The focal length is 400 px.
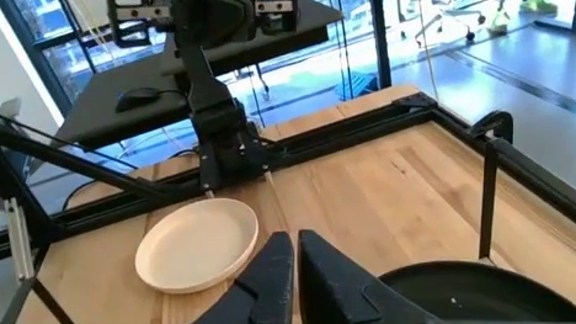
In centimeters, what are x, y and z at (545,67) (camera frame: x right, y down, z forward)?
(158.2, -58.1, 260.0)

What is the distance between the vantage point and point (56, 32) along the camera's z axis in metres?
3.07

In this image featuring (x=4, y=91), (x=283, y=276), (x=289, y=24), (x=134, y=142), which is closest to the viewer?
(x=283, y=276)

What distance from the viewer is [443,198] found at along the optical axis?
1.812 feet

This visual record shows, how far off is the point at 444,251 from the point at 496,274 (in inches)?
5.40

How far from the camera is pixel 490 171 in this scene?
345mm

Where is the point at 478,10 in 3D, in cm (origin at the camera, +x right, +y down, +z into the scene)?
(147.9, -118.2, 328.2)

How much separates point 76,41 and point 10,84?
628 millimetres

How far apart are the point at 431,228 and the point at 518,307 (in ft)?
0.63

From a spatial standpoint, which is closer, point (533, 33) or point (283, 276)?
point (283, 276)

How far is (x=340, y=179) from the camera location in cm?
64.5

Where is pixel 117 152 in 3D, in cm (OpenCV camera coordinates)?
(-42.7, -2.5, 96.3)

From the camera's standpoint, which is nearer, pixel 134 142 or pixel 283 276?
pixel 283 276

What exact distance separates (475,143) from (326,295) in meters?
0.62

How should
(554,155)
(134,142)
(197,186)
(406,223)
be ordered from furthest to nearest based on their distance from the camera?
(554,155) > (134,142) > (197,186) > (406,223)

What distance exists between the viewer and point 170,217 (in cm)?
62.3

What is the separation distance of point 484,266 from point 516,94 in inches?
95.28

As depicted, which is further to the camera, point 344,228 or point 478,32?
point 478,32

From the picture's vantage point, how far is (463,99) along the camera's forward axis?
2508mm

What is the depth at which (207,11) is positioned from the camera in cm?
33.0

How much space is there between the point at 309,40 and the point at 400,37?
2.61 metres

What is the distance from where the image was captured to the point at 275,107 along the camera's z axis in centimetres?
291.3

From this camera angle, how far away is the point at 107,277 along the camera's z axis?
56.5 cm
